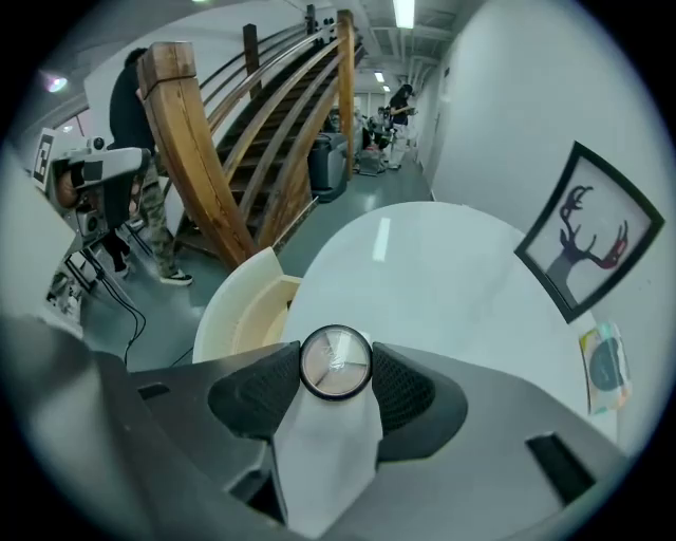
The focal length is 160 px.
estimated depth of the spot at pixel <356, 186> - 217.0 centimeters
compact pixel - <337, 361>
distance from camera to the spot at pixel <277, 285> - 34.0 centimeters
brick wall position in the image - no brick wall in this image
